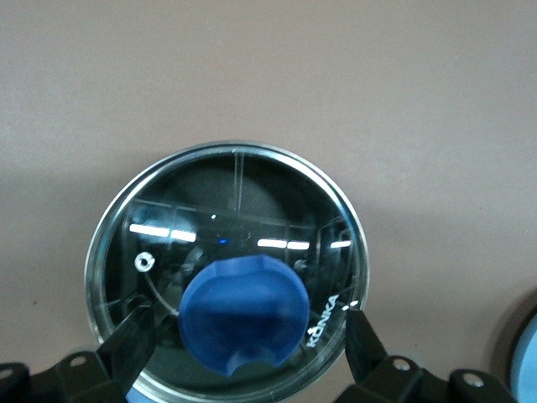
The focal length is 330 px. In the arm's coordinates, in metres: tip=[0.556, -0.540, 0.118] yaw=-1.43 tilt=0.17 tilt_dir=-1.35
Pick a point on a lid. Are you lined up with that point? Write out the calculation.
Lid: at (232, 235)
Spot straight below the gripper: (250, 328)
Gap right in the image ≈ -0.005 m
Gap up in the image ≈ 0.037 m
Image right, in the arm's axes = (cos(yaw), sin(yaw)) = (cos(-1.43), sin(-1.43)) = (0.140, -0.990)
Image up, in the arm's axes = (-sin(yaw), cos(yaw)) = (0.990, 0.140)
Move = gap right × image right + gap up × image up = -0.005 × (0.140, -0.990) + 0.037 × (0.990, 0.140) = (0.036, 0.010) m
Goal = tip + move = (0.556, -0.540) + (0.036, 0.010) = (0.592, -0.530) m
Distance to move = √(0.036² + 0.010²) = 0.037 m
Lined up (within 0.02 m)? 0.037 ≥ 0.02, so no
